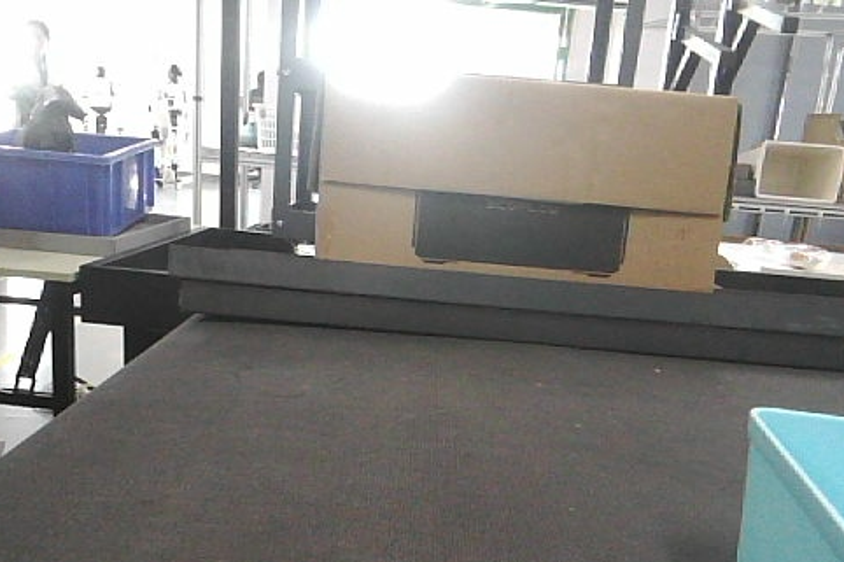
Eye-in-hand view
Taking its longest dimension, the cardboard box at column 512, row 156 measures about 0.48 meters.
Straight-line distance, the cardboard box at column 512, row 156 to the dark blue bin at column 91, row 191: 1.08 meters.
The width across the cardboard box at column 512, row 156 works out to 0.22 meters.
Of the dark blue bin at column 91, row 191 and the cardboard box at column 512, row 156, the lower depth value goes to the cardboard box.
